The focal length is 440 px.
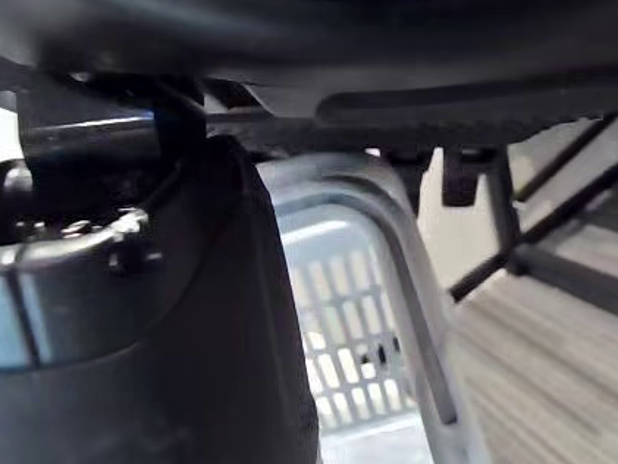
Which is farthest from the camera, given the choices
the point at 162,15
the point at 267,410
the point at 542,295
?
the point at 542,295

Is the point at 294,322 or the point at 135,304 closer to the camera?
the point at 135,304

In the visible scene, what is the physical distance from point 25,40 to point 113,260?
0.029 m

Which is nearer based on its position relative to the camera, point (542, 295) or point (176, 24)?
point (176, 24)

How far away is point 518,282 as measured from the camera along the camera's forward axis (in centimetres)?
84.6

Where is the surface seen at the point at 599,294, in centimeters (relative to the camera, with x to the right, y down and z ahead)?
(50.5, 10.8, 76.0)

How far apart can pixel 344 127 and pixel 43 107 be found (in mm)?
41

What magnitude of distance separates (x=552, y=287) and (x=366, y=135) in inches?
33.78

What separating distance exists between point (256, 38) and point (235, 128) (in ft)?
0.097

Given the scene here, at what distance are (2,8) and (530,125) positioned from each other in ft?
0.255

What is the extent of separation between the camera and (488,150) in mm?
108

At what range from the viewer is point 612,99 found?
0.195 feet

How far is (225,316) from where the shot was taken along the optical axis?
62mm

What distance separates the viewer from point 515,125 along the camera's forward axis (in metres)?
0.075

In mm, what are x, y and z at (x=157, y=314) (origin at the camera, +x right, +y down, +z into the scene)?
(-17, 9, 53)

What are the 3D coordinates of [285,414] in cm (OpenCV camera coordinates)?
(-0.4, 3.0, 7.5)

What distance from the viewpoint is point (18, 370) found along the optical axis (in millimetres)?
49

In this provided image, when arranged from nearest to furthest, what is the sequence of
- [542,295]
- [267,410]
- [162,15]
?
[162,15]
[267,410]
[542,295]

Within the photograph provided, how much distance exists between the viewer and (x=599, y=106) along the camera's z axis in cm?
6.1

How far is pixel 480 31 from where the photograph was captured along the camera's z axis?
0.051 meters

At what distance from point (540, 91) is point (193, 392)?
0.199 feet

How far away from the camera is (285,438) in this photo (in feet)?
0.248

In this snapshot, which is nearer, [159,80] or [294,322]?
[159,80]
